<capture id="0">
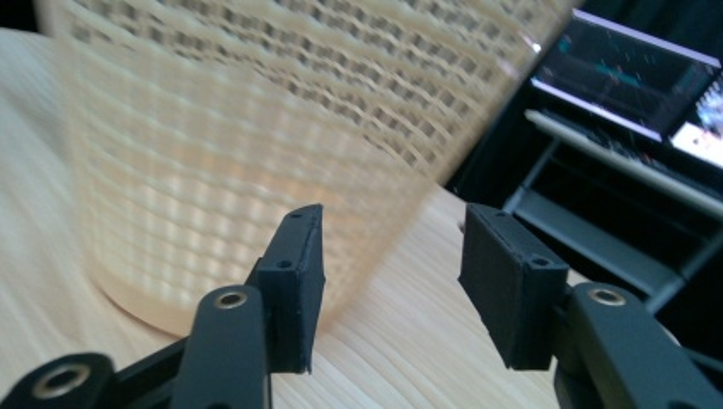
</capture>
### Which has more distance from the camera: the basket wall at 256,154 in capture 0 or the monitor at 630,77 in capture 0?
The monitor.

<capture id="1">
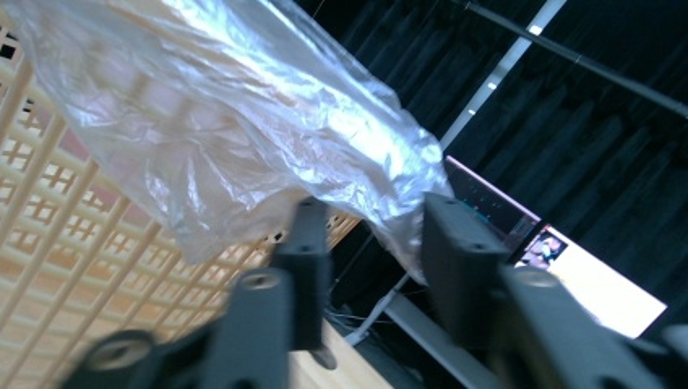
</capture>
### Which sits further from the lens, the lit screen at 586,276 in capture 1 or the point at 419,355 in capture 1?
The point at 419,355 in capture 1.

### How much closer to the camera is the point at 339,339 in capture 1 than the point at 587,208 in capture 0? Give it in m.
1.26 metres.

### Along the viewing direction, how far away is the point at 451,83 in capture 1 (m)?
Around 2.26 metres.

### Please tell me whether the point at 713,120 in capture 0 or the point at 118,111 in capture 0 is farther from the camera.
The point at 713,120 in capture 0.

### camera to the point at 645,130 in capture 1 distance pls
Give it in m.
Around 1.90 metres.

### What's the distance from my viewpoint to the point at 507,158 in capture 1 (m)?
Around 2.07 metres.

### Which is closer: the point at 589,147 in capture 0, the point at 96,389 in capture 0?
The point at 96,389 in capture 0.

